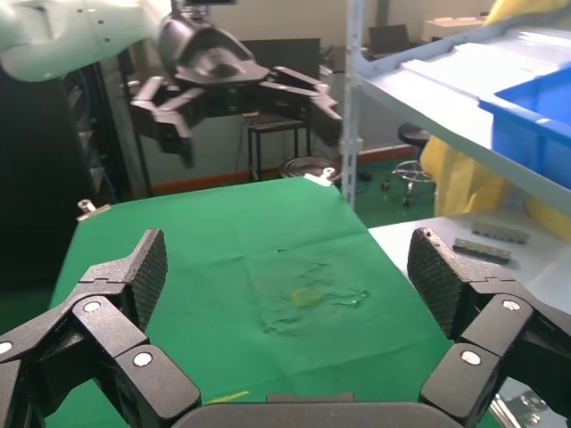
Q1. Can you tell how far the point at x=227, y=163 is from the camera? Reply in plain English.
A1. 2.468 m or so.

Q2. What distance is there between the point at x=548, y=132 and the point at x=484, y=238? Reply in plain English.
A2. They're about 0.596 m apart.

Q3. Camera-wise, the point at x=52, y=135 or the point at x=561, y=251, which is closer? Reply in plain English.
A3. I'd say the point at x=561, y=251.

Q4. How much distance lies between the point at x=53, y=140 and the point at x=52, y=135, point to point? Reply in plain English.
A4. I'd say 0.022 m.

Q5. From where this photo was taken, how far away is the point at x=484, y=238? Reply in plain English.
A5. Somewhere near 0.889 m.

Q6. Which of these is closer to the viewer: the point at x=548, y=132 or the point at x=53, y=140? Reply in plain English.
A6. Looks like the point at x=548, y=132.

